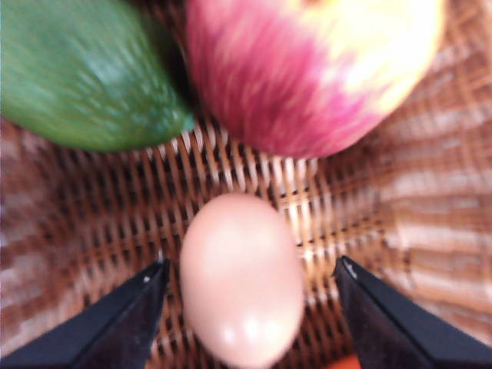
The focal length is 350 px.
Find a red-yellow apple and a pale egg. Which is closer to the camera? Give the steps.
Red-yellow apple: pixel (307, 69), depth: about 7.9 cm
Pale egg: pixel (242, 280), depth: about 11.0 cm
Comparison: 7.9 < 11.0
Closer: red-yellow apple
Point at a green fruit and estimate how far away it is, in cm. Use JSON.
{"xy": [85, 73], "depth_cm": 9.5}
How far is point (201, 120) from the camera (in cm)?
14.7
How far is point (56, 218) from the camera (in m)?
0.14
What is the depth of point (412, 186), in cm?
13.8
